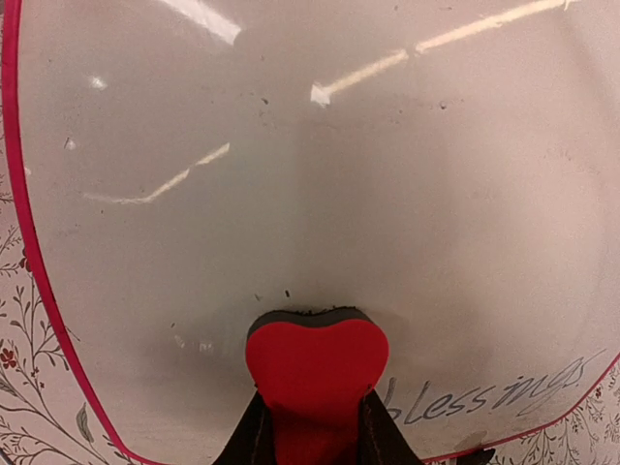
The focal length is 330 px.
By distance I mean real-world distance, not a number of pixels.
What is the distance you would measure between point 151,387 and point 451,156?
0.13 m

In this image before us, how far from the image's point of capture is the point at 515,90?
72 millimetres

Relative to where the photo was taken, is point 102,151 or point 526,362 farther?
point 526,362

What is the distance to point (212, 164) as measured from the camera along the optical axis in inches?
2.92

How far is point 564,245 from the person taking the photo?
0.329 ft

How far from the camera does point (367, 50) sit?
0.214 ft

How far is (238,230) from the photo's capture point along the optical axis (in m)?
0.08

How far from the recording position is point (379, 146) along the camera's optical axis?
7.7 centimetres

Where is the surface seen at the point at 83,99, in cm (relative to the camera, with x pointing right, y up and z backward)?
(-5.4, 3.1, -6.1)

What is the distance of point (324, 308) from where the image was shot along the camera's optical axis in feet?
0.32

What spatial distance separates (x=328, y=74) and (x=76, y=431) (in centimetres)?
25.3

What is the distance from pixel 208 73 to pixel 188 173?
2.4 cm

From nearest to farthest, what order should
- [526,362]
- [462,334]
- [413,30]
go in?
[413,30] < [462,334] < [526,362]

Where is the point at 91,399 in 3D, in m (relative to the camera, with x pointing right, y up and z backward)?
(-0.099, -0.075, -0.111)

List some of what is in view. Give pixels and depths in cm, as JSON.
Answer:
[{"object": "red heart-shaped eraser", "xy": [315, 362], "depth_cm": 8.0}]

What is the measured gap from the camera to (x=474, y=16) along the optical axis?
2.45 inches

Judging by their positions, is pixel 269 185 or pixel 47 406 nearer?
pixel 269 185

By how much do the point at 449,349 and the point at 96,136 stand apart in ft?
0.45
